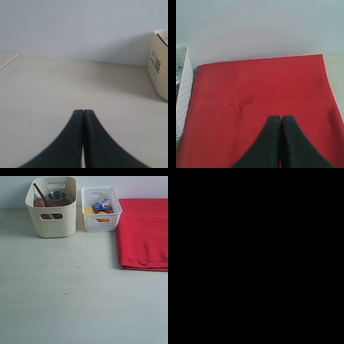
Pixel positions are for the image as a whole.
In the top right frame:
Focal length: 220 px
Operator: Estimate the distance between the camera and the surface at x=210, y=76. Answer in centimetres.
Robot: 54.0
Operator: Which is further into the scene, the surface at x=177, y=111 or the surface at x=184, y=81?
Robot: surface at x=184, y=81
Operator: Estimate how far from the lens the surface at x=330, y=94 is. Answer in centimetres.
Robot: 47.4
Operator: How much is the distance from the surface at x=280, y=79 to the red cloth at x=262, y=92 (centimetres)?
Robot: 5.2
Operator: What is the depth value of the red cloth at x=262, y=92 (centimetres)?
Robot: 49.9
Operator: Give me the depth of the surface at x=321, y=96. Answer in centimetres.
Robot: 47.3
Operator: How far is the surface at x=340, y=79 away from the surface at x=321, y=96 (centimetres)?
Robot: 8.9
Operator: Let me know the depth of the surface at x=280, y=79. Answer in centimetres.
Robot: 51.5
